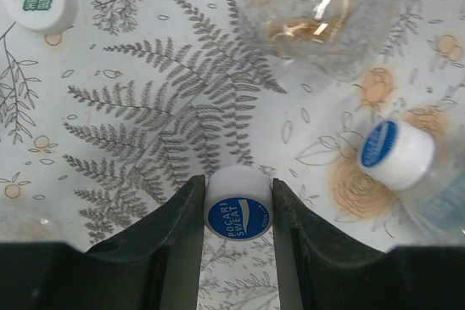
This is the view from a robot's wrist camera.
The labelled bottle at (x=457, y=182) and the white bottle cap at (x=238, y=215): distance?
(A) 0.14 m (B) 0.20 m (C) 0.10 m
C

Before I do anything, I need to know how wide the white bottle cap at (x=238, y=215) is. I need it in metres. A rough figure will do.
0.03 m

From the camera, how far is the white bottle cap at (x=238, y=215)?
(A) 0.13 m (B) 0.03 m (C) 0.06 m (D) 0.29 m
A

